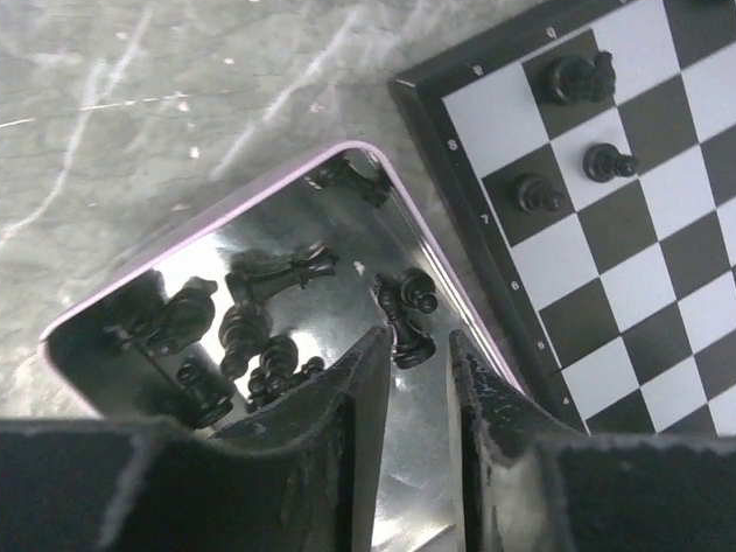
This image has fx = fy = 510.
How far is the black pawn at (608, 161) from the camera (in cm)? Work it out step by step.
Actual span ≈ 1.8 cm
Opposite edges: (585, 167), (632, 156)
Apparent span = √((632 - 585)² + (167 - 156)²) = 48 px
Depth = focal length · actual span / apparent span = 510 · 1.8 / 48 = 19.1 cm
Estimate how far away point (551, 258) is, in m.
0.212
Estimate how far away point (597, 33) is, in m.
0.191
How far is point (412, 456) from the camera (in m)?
0.239
